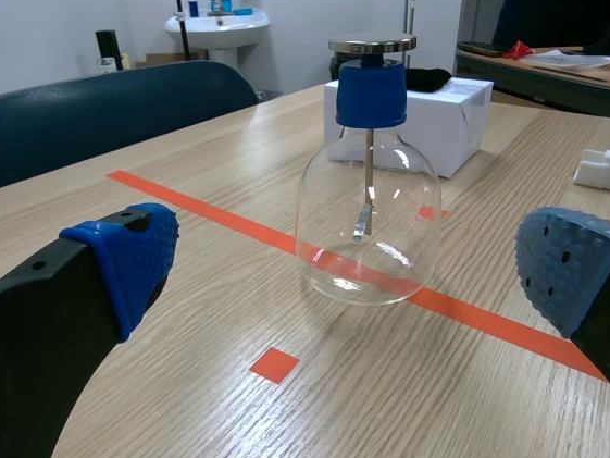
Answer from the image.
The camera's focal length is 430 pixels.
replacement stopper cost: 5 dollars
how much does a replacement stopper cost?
5 dollars
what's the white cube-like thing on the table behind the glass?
a white box
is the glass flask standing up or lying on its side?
it's standing upright on the table.
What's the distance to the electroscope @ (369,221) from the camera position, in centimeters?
approximately 23.2 centimetres
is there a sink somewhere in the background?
yes, there is
